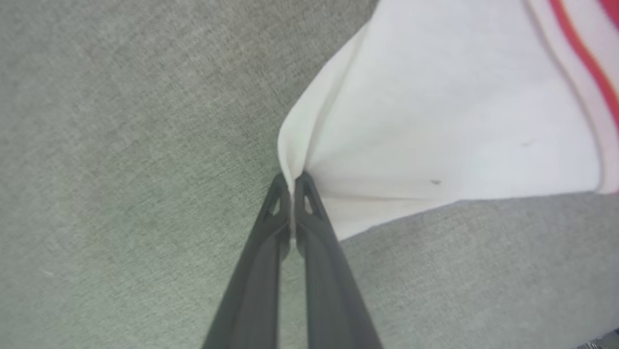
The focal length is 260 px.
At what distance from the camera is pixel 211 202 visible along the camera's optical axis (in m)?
0.107

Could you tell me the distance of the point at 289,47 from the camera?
0.084m

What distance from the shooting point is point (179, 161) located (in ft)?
0.332

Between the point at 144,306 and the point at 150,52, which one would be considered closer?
the point at 150,52

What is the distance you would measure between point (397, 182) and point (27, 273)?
0.658ft

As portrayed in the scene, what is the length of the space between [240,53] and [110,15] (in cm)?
5.0

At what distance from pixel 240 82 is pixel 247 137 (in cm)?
2.0

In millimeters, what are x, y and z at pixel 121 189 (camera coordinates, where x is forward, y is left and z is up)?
(108, 81, -6)

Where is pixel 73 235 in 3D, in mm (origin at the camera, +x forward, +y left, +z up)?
(119, 114, -30)

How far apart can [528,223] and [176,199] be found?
0.479ft

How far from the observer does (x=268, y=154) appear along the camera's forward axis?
3.85 inches

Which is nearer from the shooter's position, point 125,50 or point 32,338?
point 125,50

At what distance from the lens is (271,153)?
0.098m

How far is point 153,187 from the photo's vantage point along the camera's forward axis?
10.6cm

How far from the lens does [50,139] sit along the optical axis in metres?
0.103

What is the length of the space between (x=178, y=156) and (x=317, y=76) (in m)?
0.063

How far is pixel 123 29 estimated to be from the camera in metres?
0.085

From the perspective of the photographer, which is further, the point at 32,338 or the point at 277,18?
the point at 32,338

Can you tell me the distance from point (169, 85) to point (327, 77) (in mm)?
58

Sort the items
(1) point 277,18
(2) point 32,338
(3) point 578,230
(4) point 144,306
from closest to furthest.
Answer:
1. (1) point 277,18
2. (3) point 578,230
3. (4) point 144,306
4. (2) point 32,338

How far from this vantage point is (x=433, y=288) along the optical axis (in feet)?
0.390

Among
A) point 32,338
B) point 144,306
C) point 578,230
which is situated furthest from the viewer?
point 32,338

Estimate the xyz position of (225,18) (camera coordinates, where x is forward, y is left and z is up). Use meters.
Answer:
(0.082, 0.028, 0.052)
